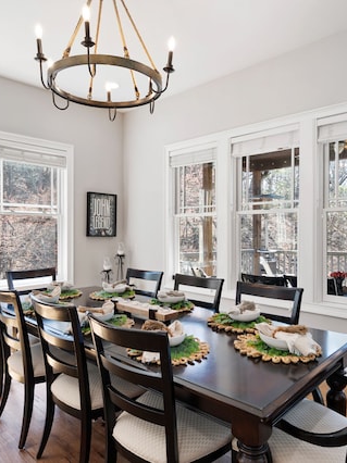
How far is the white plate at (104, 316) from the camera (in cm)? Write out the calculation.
Edge pixels: (91, 315), (114, 315)
Real span ≈ 13.9 cm
Apparent span = 114 − 91 = 23 px
Focal length ≈ 350 px
Depth = focal length × real span ÷ apparent span = 350 × 13.9 ÷ 23 = 211.5 cm
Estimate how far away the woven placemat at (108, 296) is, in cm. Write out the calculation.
Edge pixels: (88, 295), (135, 294)
Real span ≈ 37.6 cm
Apparent span = √((135 − 88)² + (295 − 294)²) = 47 px
Depth = focal length × real span ÷ apparent span = 350 × 37.6 ÷ 47 = 280.0 cm
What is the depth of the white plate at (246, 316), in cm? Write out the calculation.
Edge pixels: (227, 315), (260, 315)
Real span ≈ 19.2 cm
Apparent span = 260 − 227 = 33 px
Depth = focal length × real span ÷ apparent span = 350 × 19.2 ÷ 33 = 203.6 cm
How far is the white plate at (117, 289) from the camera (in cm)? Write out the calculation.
Edge pixels: (102, 288), (128, 287)
Real span ≈ 22.2 cm
Apparent span = √((128 − 102)² + (288 − 287)²) = 26 px
Depth = focal length × real span ÷ apparent span = 350 × 22.2 ÷ 26 = 298.8 cm
